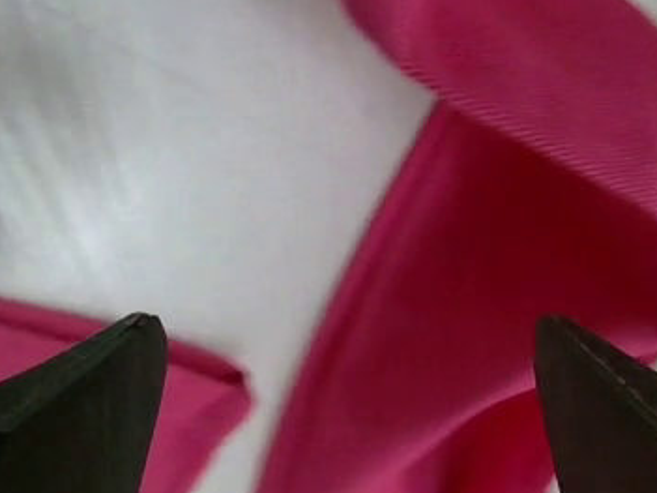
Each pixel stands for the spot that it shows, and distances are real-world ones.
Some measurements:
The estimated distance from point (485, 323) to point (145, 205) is 128 millimetres.
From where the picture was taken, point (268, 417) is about 255 millimetres away.
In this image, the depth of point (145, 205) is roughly 180 millimetres.
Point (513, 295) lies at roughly 256 millimetres from the camera.
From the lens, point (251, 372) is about 238 millimetres away.
